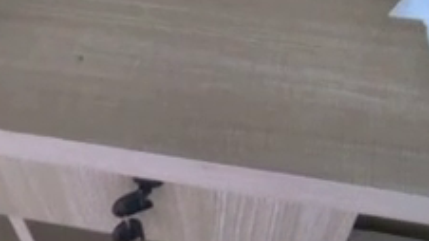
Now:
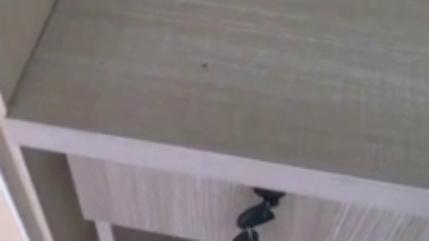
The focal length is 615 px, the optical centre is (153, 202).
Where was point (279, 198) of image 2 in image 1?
[155, 186]
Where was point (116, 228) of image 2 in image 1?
[29, 222]
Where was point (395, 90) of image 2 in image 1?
[264, 78]
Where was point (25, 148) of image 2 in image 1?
out of view
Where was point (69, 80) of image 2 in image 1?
out of view
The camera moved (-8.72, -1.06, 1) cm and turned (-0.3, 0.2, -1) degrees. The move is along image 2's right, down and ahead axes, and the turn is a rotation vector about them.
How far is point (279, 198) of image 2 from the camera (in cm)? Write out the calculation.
Same point in image 1: (155, 186)
Lens distortion: small
Without the rotation = (155, 186) rotated by (0.3, -0.2, 1) degrees = (153, 183)
Disparity in x = 153 − 279 = -126 px
Pixels from centre = 153 − 153 = 0 px
Depth = (focal length × move right − pixels from centre × move ahead) / disparity = (615 × (-8.72) − 0 × 1) / (-126) = (-5362.8 − 0) / (-126) = -5362.8 / (-126) = 42.6 cm
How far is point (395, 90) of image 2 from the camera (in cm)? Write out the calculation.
Same point in image 1: (264, 78)
Lens distortion: small
Without the rotation = (264, 78) rotated by (0.3, -0.2, 1) degrees = (264, 77)
Disparity in x = 264 − 395 = -131 px
Pixels from centre = 264 − 153 = 111 px
Depth = (focal length × move right − pixels from centre × move ahead) / disparity = (615 × (-8.72) − 111 × 1) / (-131) = (-5362.8 − 111) / (-131) = -5473.8 / (-131) = 41.8 cm
